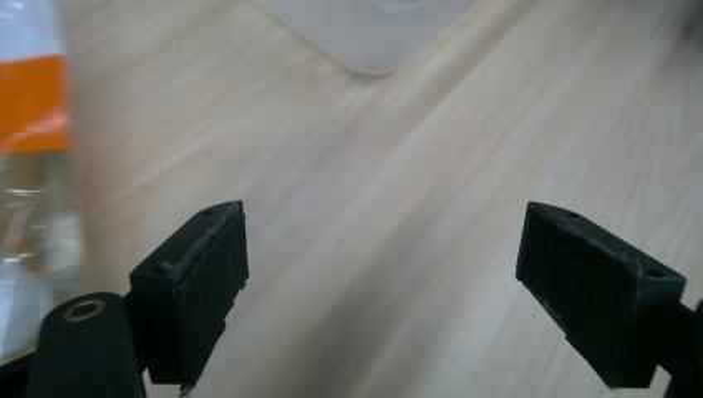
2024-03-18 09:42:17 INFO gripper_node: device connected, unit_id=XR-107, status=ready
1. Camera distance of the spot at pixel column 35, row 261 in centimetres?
11.7 cm
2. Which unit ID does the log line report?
The log line reports the unit ID XR-107.
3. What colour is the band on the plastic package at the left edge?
Orange
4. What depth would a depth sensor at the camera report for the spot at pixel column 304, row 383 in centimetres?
13.5 cm
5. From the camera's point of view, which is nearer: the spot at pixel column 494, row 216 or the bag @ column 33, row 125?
the bag @ column 33, row 125
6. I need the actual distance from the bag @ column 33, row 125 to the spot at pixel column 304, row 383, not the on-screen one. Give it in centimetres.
13.2 cm
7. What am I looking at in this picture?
Two dark gripper jaws are spread apart above a light wood-grain surface, with part of a clear plastic package at the left and the corner of a translucent object at the top.
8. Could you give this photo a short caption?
An open gripper hovers over a pale wood-grain surface.
